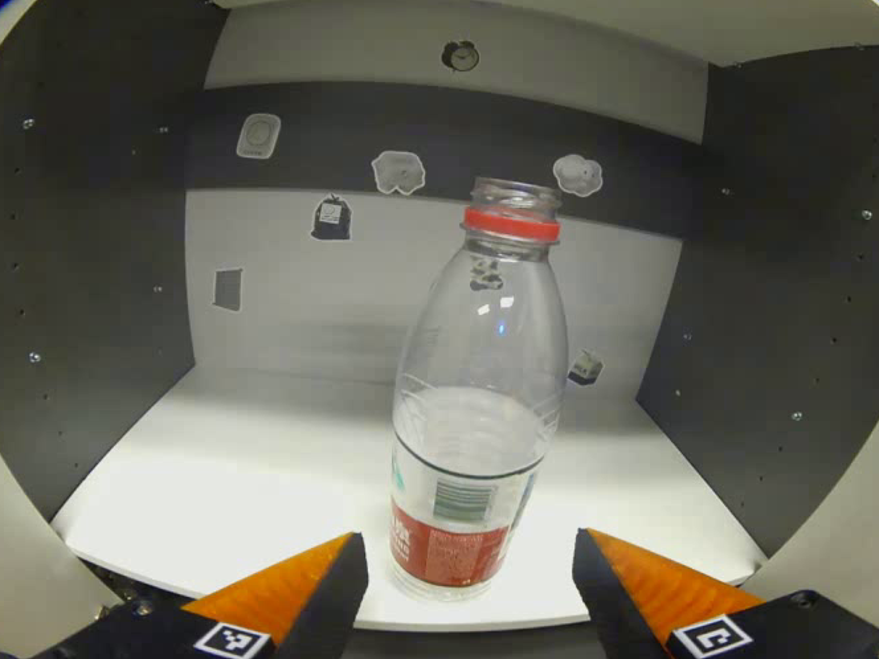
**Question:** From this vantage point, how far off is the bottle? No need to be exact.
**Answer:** 125 mm.

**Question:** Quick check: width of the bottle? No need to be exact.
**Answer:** 56 mm.

